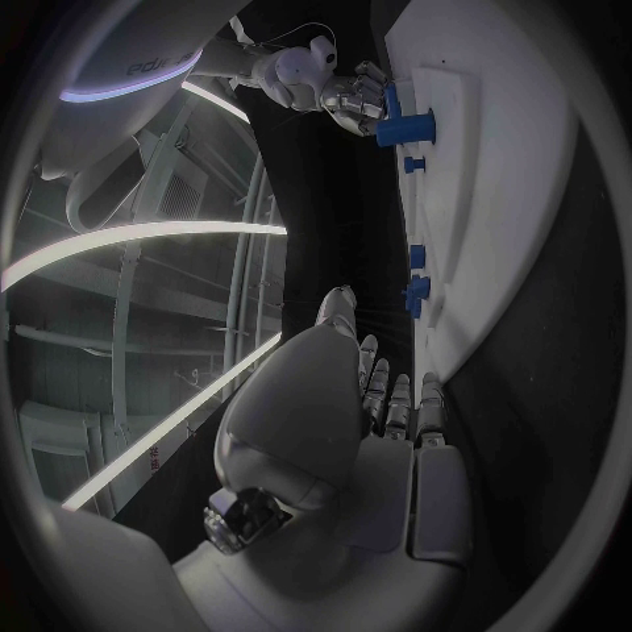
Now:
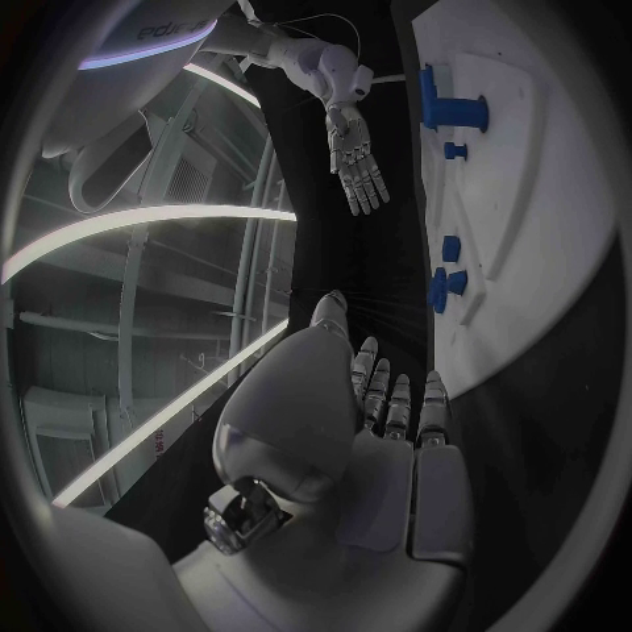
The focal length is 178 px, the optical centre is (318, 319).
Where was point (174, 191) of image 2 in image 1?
[166, 207]
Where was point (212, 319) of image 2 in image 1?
[205, 334]
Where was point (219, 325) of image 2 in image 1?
[212, 341]
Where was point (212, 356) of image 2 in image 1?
[206, 371]
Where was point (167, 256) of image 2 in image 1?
[160, 272]
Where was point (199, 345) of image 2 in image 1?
[193, 361]
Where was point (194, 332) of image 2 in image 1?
[187, 348]
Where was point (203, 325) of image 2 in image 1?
[196, 341]
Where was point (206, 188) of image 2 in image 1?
[198, 204]
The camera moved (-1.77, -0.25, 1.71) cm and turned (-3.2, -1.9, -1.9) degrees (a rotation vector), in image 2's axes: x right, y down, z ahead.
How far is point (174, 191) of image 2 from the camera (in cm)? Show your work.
Same point in image 1: (166, 207)
Lens distortion: too large to triangulate
Depth by eye ~ 151.5 cm
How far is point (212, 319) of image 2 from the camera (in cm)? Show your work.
Same point in image 1: (205, 334)
Lens distortion: too large to triangulate
Depth by eye ~ 213.2 cm
